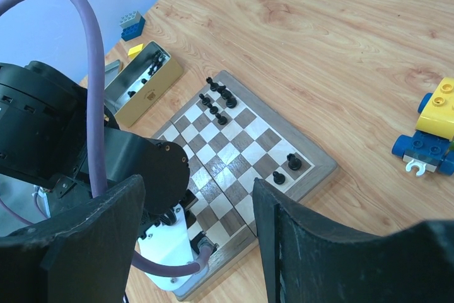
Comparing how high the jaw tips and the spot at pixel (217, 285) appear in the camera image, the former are higher.
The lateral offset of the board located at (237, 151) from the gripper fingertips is 0.051m to the right.
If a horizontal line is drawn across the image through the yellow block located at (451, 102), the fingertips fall below it.
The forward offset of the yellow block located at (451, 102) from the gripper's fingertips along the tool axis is 0.121m.
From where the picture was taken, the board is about 0.429m away.
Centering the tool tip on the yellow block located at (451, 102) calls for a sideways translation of 0.242m to the right.
